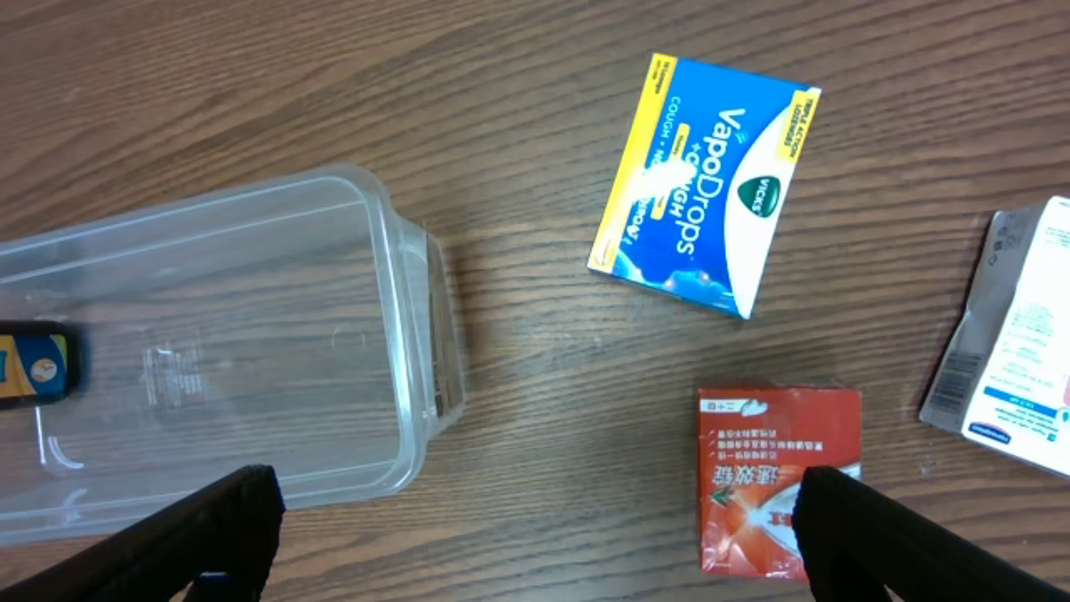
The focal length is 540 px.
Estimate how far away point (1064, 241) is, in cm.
22.1
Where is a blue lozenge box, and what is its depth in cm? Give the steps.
Location: (723, 117)
Endpoints: (668, 292), (738, 70)
Span in pixels = sqrt((738 - 668)**2 + (292 - 70)**2) = 233 px
True span ~ 11.2 cm
Distance from the camera = focal length * true span / span in pixels = 540 * 11.2 / 233 = 26.0 cm
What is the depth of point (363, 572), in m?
0.32
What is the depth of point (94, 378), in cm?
35.4
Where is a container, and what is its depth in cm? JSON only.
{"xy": [251, 298], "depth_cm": 33.5}
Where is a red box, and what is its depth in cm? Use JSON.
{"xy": [774, 428], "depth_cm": 24.8}
